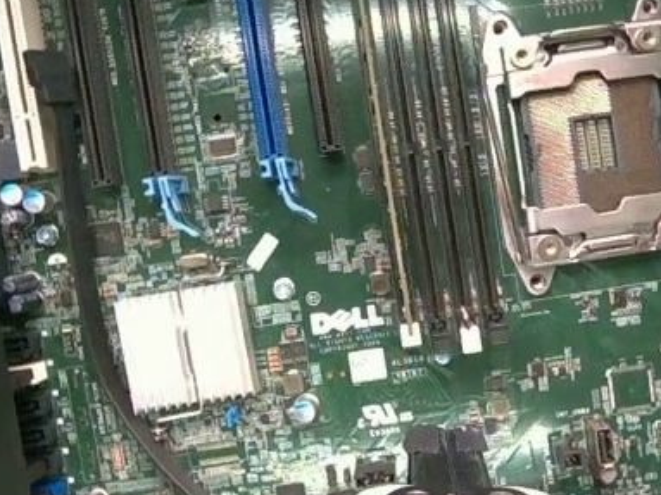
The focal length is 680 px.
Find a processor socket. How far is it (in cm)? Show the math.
Location: (589, 106)
Opposite edges: (576, 30), (610, 256)
Size in the image = sqrt((610 - 576)^2 + (256 - 30)^2) = 229 px
Real size: about 8.4 cm
Depth = focal length * real size / size in the image = 680 * 8.4 / 229 = 24.9 cm
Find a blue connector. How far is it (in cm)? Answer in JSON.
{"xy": [278, 166], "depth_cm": 23.5}
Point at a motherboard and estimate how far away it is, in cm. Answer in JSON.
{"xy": [427, 162], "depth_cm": 24.9}
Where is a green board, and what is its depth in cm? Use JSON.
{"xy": [639, 344], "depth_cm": 25.6}
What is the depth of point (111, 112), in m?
0.247
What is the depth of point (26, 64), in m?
0.224
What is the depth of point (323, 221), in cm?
25.2
